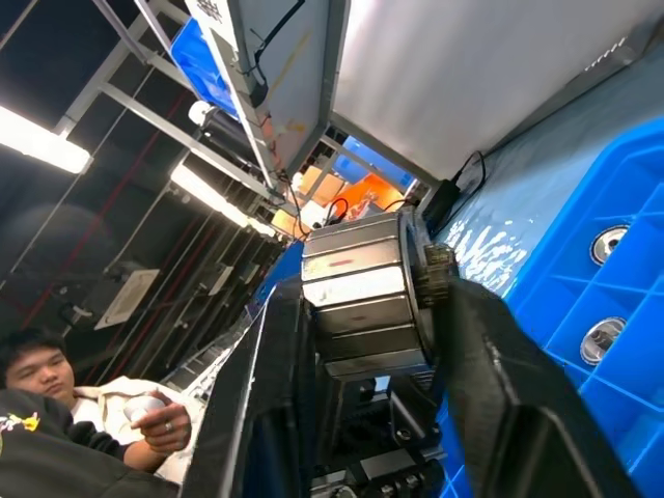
<question>Let me know the depth of the spot at (638, 95). Measure in centimeters. Tell me briefly.</question>
<answer>Roughly 46.0 cm from the viewpoint.</answer>
<question>Can you estimate how far the spot at (412, 77) is from the spot at (445, 205), in centimeters? Tell me briefly.</question>
<answer>Best guess: 29.9 cm.</answer>
<question>Depth estimate for the spot at (548, 178), please. Measure in centimeters. Tell me briefly.</question>
<answer>Close to 54.7 cm.</answer>
<question>What's the z-distance of the spot at (35, 361) from the camera, in centimeters? Tell me briefly.</question>
<answer>It's about 121.0 cm away.</answer>
<question>Going by depth from the camera, is the spot at (603, 73) the nearer one relative to the spot at (579, 198)?</question>
<answer>No.</answer>
